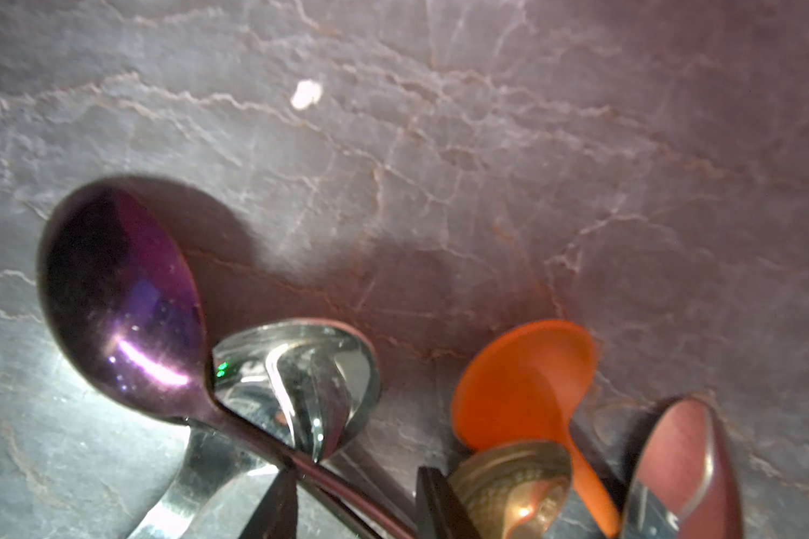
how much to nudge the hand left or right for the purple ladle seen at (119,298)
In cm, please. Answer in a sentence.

The side offset from the fingertips to the purple ladle seen at (119,298) works out to 6 cm to the left.

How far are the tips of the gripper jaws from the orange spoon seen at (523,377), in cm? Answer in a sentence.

The orange spoon seen at (523,377) sits 5 cm from the gripper's fingertips.

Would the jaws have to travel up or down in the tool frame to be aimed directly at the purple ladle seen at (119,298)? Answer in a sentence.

To aim directly at the purple ladle seen at (119,298), the end effector must shift, in its own frame, up.

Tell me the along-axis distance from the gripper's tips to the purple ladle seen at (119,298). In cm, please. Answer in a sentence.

The fingertips would draw level with the purple ladle seen at (119,298) after a forward move of 1 cm.

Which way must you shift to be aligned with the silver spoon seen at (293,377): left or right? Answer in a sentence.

Relative to the end effector, the silver spoon seen at (293,377) falls on the left.

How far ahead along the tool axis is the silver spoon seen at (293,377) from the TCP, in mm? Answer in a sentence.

The silver spoon seen at (293,377) lies ahead of the gripper tips, along the gripper axis, by 12 mm.

